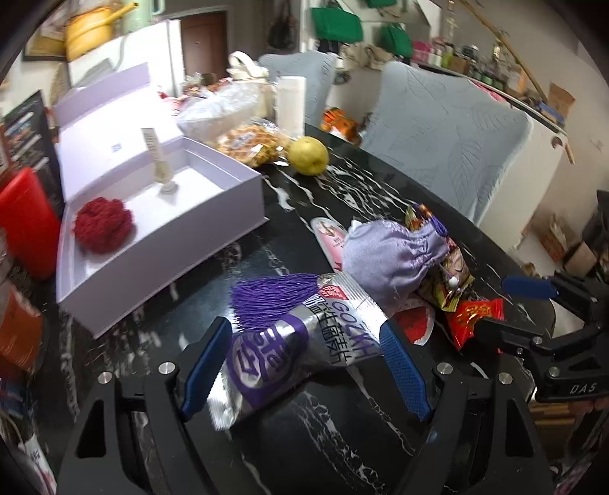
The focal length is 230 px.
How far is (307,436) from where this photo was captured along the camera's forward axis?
117 mm

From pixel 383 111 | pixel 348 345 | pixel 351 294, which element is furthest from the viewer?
pixel 383 111

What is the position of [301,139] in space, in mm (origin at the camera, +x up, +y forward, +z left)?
(157, 284, 2)

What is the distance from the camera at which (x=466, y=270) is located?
0.15 metres

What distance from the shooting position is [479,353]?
147mm

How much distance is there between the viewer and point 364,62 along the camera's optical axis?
1625 mm

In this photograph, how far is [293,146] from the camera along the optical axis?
0.29 metres

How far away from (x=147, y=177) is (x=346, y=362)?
14.75 inches

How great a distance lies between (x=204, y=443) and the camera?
0.354 feet

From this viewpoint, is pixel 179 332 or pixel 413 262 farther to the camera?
pixel 179 332

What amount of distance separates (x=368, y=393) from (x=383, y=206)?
0.22 meters

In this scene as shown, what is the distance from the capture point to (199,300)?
183mm

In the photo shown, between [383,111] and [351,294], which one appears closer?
[351,294]

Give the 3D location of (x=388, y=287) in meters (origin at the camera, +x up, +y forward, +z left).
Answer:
(-0.019, 0.141, -0.055)

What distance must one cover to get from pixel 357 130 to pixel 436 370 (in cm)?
212.6

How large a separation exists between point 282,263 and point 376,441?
0.545ft

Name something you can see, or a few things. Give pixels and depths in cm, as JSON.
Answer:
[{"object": "purple tassel", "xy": [272, 300], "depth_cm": 17.9}, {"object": "open white box", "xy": [159, 244], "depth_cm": 16.6}, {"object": "table", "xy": [342, 190], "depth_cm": 29.3}, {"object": "red knitted ball", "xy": [103, 225], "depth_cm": 18.3}, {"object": "lilac drawstring pouch", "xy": [391, 258], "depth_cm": 13.8}, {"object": "silver-and-purple snack packet", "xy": [300, 348], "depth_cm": 12.0}]

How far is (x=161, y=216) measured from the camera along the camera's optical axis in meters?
0.25
